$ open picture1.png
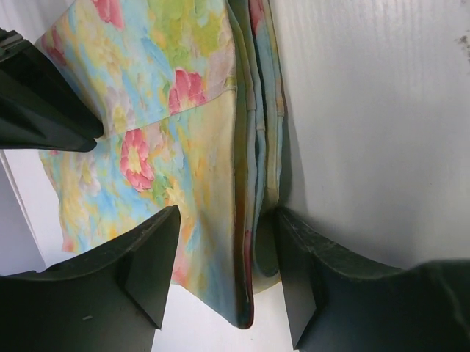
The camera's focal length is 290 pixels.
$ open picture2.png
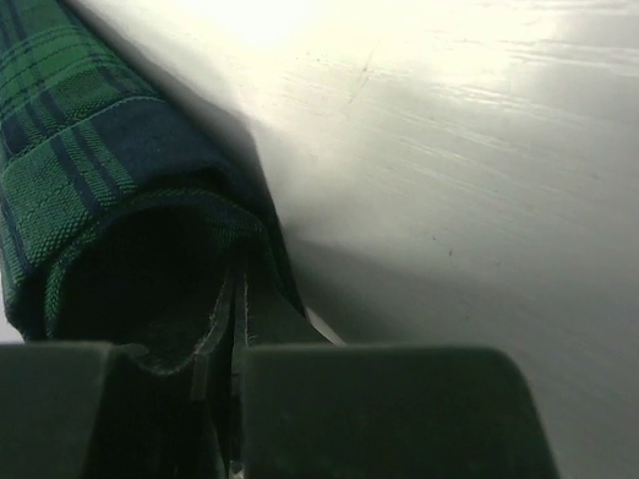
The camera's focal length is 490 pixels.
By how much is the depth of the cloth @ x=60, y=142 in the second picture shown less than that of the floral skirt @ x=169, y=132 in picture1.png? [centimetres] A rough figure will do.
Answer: 4 cm
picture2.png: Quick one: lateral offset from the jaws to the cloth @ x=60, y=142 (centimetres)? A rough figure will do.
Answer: left: 5 cm
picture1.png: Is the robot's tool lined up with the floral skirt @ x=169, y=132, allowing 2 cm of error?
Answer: nope
